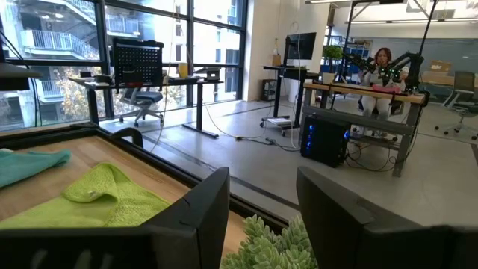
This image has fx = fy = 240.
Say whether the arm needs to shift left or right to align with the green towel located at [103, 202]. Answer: Left.
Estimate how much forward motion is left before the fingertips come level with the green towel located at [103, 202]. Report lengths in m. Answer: Approximately 0.231 m.
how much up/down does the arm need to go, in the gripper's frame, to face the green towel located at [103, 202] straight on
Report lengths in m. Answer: Down: 0.183 m.
